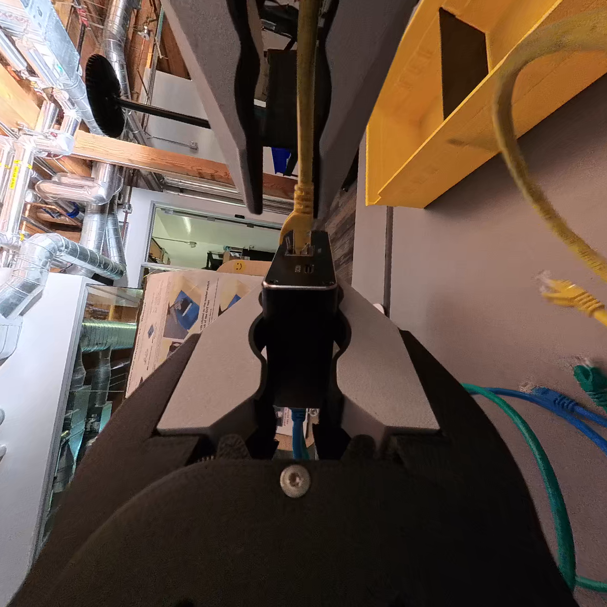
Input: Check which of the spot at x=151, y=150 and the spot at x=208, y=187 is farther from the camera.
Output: the spot at x=208, y=187
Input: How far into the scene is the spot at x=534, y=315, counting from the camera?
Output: around 10in
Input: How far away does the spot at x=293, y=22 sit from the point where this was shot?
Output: around 92in
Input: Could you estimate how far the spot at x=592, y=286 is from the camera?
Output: around 8in
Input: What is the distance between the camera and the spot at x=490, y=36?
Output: around 13in
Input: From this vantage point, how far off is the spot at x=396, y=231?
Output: around 20in
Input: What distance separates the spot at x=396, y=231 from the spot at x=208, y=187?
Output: around 191in
